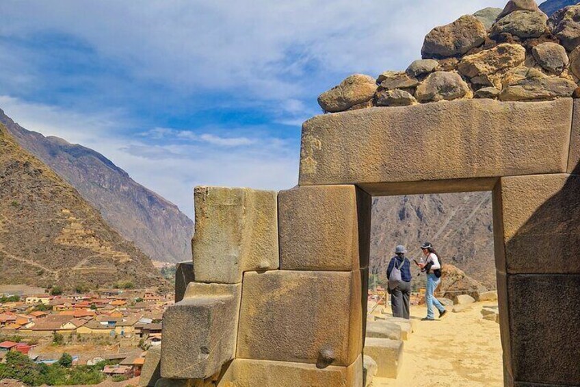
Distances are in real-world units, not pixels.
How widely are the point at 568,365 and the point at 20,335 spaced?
130 feet

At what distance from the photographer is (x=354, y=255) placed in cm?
356

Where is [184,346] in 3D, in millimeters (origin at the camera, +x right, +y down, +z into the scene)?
(-754, 1092, 3213)

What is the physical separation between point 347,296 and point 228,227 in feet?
3.55

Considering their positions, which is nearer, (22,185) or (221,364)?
(221,364)

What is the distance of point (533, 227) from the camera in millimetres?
3154

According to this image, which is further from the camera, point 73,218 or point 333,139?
point 73,218

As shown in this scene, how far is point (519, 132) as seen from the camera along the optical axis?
10.5 feet

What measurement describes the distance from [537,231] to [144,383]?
3.58m

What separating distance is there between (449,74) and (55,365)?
29673mm

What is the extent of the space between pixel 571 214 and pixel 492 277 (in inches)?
1764

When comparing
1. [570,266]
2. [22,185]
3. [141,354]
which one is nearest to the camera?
[570,266]

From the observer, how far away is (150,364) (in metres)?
4.27

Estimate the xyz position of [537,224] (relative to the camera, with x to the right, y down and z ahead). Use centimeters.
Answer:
(173, 22, 315)

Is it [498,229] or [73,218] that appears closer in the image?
[498,229]

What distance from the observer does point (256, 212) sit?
376 centimetres

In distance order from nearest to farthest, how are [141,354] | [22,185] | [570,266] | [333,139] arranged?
[570,266] < [333,139] < [141,354] < [22,185]

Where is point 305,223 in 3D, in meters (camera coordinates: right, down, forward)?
(0.12, 0.24, 3.63)

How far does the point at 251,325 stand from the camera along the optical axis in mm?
3676

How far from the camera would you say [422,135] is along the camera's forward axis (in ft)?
11.1

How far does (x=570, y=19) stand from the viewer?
4.29 metres

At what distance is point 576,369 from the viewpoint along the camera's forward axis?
9.78ft

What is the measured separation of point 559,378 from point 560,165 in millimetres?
1437
